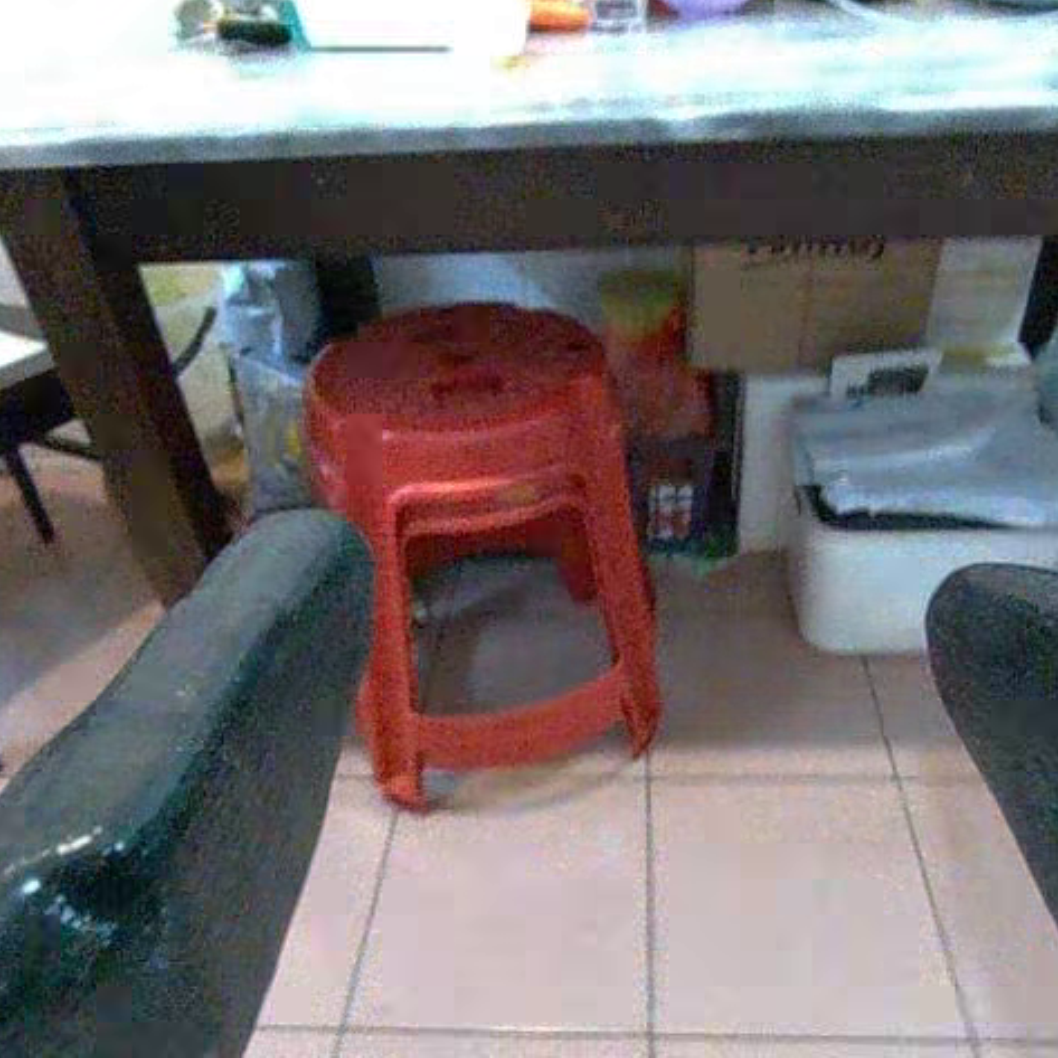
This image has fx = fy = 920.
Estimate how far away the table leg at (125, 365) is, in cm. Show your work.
Real size ≈ 8.4 cm
Opposite edges: (69, 390), (163, 350)
Apparent size = √((163 − 69)² + (390 − 350)²) = 102 px
Depth = focal length × real size ÷ apparent size = 920 × 8.4 ÷ 102 = 75.8 cm
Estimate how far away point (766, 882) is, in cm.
94.6
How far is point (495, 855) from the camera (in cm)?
98.7
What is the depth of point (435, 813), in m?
1.036
